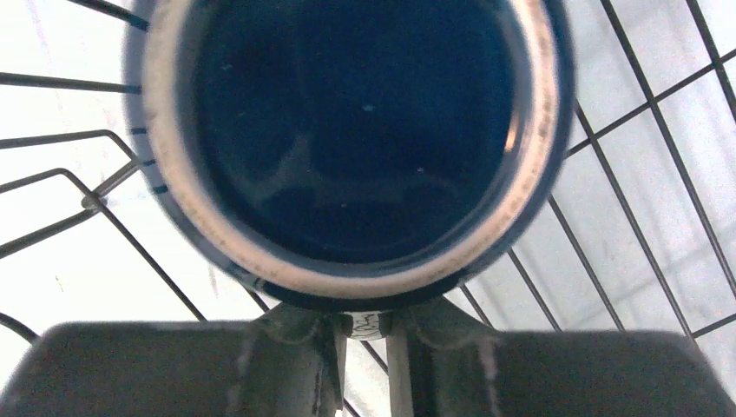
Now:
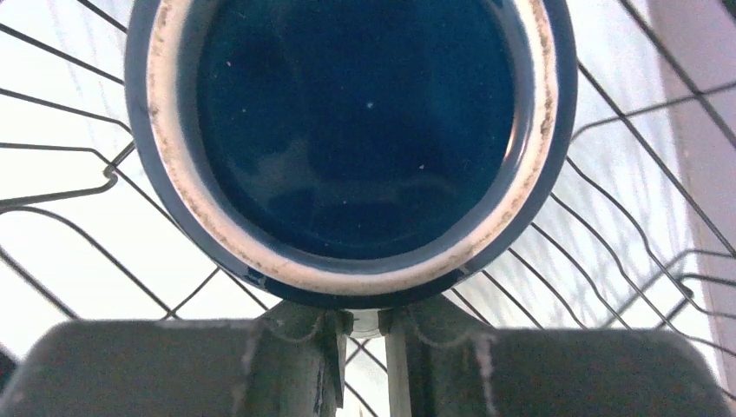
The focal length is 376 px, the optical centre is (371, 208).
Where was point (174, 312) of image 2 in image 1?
hidden
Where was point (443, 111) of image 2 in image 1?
moved
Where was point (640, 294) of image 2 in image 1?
out of view
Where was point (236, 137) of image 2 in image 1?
moved
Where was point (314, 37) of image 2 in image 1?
moved
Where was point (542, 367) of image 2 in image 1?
on the gripper
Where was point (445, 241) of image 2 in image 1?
moved
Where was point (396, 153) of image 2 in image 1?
moved
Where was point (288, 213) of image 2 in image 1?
moved
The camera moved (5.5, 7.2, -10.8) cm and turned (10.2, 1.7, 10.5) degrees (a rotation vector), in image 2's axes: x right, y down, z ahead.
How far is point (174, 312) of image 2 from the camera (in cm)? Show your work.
Match in image 1: hidden, so can't triangulate
Depth by eye ≈ 28.4 cm
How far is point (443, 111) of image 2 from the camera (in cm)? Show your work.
Match in image 1: it moved, so can't triangulate
Depth by eye ≈ 8.4 cm
